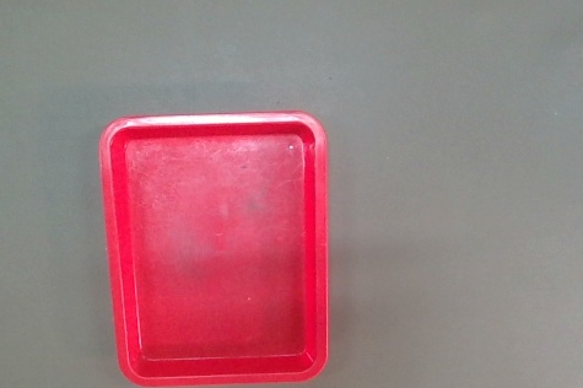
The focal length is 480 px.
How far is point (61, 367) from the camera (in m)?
0.629
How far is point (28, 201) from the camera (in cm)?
58.8
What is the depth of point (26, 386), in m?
0.633
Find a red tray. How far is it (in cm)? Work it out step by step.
Location: (216, 198)
Endpoints: (211, 114), (221, 381)
Apparent span = √((221 - 211)² + (381 - 114)²) = 267 px
Real span ≈ 32.9 cm
Depth = focal length × real span / apparent span = 480 × 32.9 / 267 = 59.1 cm
